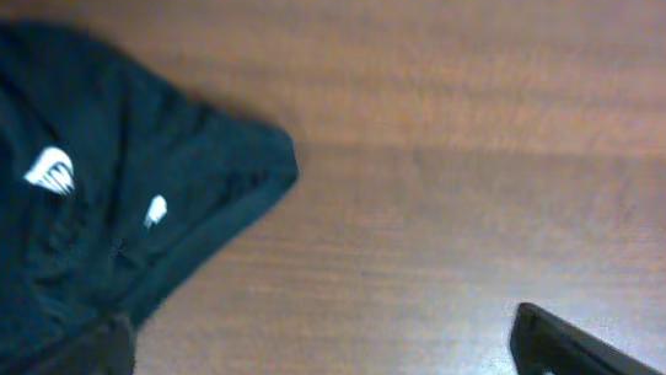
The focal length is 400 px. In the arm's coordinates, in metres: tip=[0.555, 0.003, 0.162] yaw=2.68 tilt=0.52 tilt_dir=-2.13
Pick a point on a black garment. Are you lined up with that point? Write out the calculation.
Black garment: at (58, 251)
Spot straight below the gripper: (310, 251)
Offset right in the image ≈ -0.148 m
Offset up in the image ≈ 0.002 m
Image right, in the arm's axes = (cos(yaw), sin(yaw)) = (cos(2.68), sin(2.68)) = (-0.895, 0.445)
Image up, in the arm's axes = (-sin(yaw), cos(yaw)) = (-0.445, -0.895)
Move = offset right × image right + offset up × image up = -0.148 × (-0.895, 0.445) + 0.002 × (-0.445, -0.895) = (0.132, -0.068) m
Goal = tip + move = (0.555, 0.003) + (0.132, -0.068) = (0.687, -0.065) m
Distance to move = √(0.132² + (-0.068)²) = 0.148 m
Lined up (within 0.02 m)? 0.148 ≥ 0.02, so no
